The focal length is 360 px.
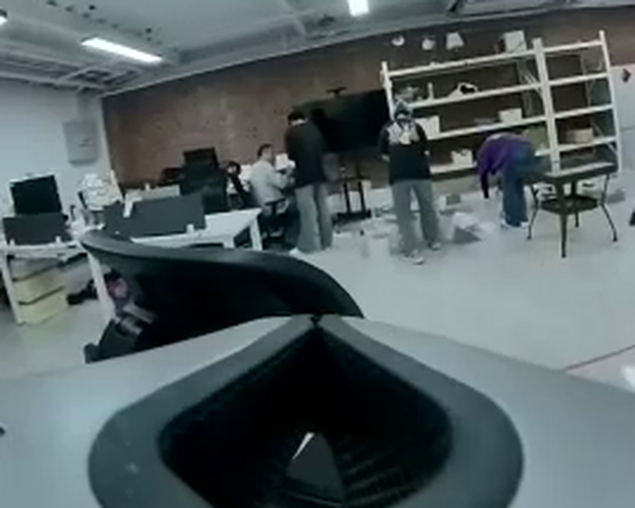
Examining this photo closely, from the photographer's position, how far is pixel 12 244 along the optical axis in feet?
9.081

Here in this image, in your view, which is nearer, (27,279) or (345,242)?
(27,279)

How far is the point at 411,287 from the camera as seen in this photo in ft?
9.583

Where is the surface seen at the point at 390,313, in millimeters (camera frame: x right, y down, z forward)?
(516, 430, 2606)

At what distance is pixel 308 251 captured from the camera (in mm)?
4212

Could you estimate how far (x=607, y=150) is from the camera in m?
4.082

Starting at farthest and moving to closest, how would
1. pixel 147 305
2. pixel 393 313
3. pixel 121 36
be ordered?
pixel 121 36 → pixel 393 313 → pixel 147 305

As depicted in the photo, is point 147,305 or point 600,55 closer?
point 147,305

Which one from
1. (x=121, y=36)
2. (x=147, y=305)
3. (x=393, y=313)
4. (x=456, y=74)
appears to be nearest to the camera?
(x=147, y=305)

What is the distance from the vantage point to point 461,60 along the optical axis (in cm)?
413.0

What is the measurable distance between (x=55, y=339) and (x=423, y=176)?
3.657 m

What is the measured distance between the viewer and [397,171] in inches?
129.32

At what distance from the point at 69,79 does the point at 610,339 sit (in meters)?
6.710

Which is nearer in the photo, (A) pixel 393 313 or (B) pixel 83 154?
(A) pixel 393 313

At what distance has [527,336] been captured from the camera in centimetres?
194.0

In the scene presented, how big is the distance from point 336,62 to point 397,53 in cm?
87.7

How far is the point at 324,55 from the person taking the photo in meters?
4.401

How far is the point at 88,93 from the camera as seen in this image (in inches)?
190.66

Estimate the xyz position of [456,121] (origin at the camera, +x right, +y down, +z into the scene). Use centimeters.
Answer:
(193.8, -172.7, 446.7)

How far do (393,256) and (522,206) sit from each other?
146.0 centimetres

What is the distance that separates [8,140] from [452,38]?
645.1cm

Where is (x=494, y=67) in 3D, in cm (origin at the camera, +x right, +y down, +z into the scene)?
(252.6, -245.7, 419.6)

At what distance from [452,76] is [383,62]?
984 millimetres
